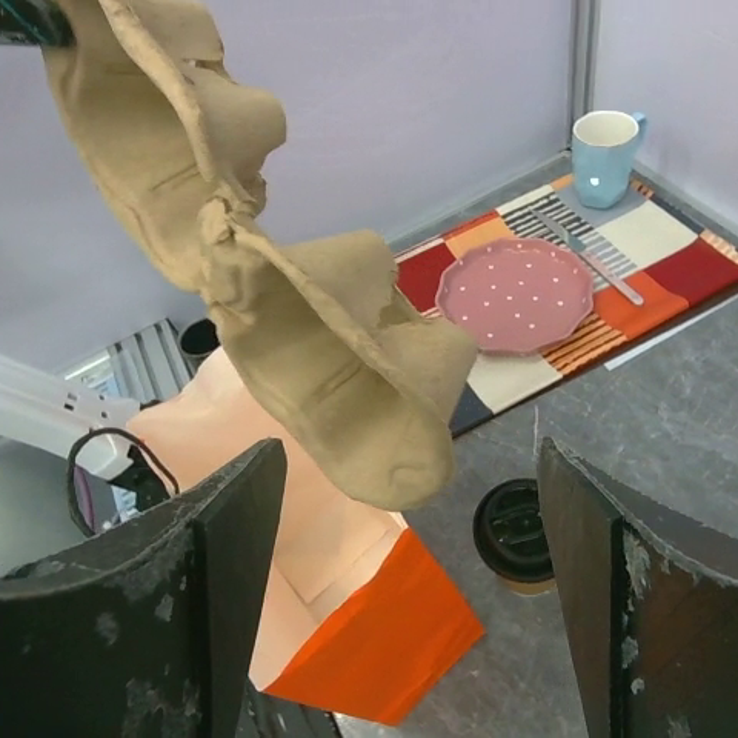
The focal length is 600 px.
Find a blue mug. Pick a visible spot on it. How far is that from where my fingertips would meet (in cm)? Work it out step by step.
Where the fingertips would meet: pixel (410, 454), depth ≈ 14.9 cm
Blue mug: pixel (608, 137), depth ≈ 80.6 cm
Ahead = object depth - fingertip depth = 80.6 - 14.9 = 65.7 cm
Right of the fingertips ≈ 25.8 cm
Down from the fingertips ≈ -33.5 cm
Distance = √(ahead² + right² + down²) = √(65.7² + 25.8² + (-33.5)²) = 78.1 cm
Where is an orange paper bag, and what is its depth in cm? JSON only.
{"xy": [368, 621], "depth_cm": 34.1}
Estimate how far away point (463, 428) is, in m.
0.67
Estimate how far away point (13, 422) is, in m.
0.48
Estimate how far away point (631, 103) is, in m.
0.89
